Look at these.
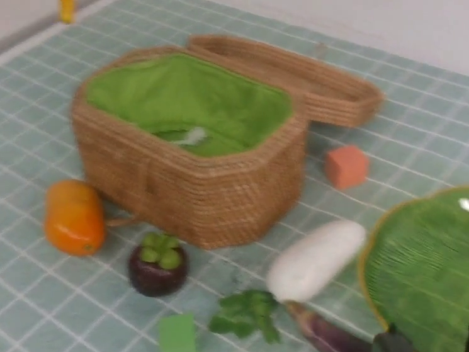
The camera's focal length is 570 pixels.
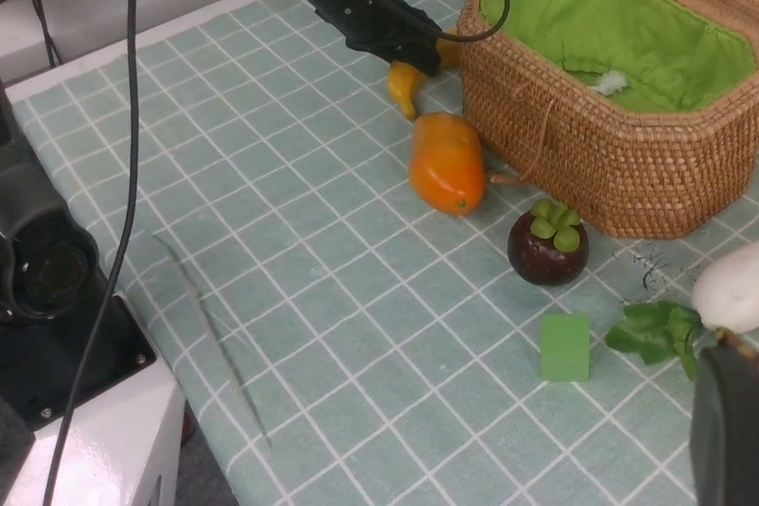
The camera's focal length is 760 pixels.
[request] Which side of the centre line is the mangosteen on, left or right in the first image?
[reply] left
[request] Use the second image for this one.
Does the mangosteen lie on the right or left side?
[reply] right
